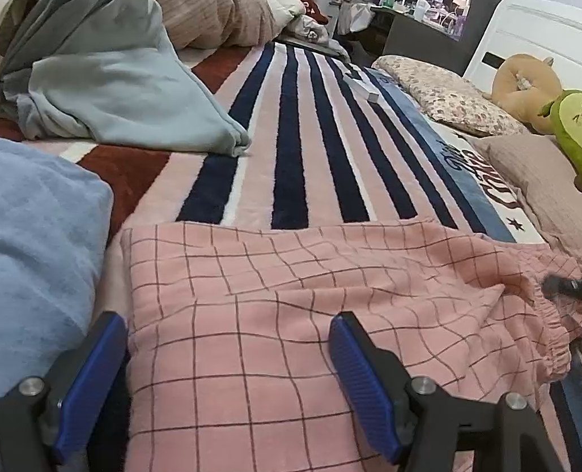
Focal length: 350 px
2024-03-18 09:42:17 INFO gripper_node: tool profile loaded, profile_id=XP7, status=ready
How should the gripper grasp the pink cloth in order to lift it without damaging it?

Pinch an edge gently and lift slowly.

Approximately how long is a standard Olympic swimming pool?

50 metres.

What's the range from the camera to pixel [222, 376]? (in cm) No need to be exact.

11 cm

distance from camera to the grey garment near [118, 81]? (in cm) No need to be exact.

31 cm

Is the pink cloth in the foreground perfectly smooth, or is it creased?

Creased.

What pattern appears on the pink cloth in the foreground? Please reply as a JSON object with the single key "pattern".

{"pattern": "grid of thin dark lines"}

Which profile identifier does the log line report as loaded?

The log line reports the profile identifier XP7.

